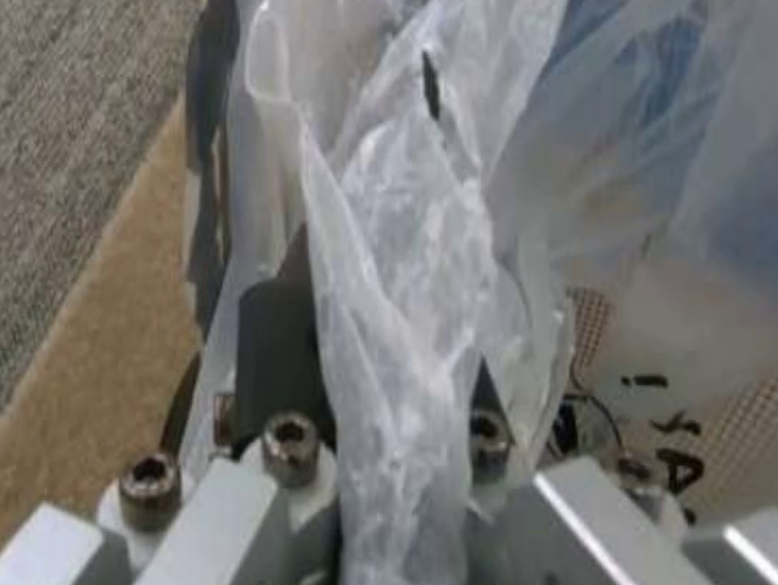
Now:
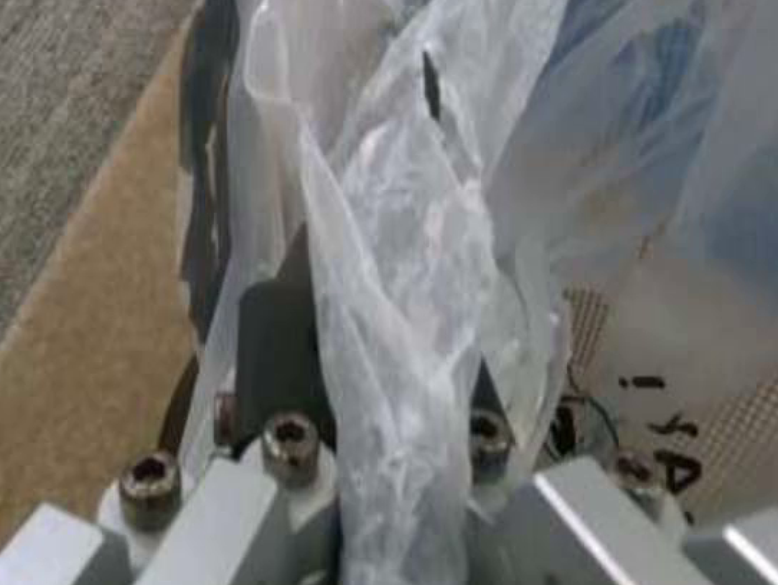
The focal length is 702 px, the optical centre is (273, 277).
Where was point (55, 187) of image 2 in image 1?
[93, 190]
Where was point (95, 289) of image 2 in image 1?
[133, 290]
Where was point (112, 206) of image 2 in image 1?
[149, 209]
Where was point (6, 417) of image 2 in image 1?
[50, 413]
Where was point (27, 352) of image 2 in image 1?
[69, 351]
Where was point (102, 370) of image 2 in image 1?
[141, 368]
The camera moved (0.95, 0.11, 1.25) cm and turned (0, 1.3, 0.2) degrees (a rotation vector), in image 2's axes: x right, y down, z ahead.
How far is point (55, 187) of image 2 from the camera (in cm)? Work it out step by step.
In image 1: (93, 190)
Lens distortion: small, but non-square pixels can throw off triangulation
Depth by eye ≈ 43.4 cm
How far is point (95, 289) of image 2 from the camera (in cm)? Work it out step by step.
In image 1: (133, 290)
Lens distortion: small
Corrected for the turn = (133, 290) rotated by (0, -1.3, -0.2) degrees = (116, 291)
Disparity in x = 116 - 95 = 21 px
Pixels from centre = 116 - 273 = -157 px
Depth = (focal length · move right - pixels from centre · move ahead) / disparity = (702 · 0.95 - (-157) · 1.25) / 21 = (666.9 - (-196.25)) / 21 = 863.15 / 21 = 41.1 cm
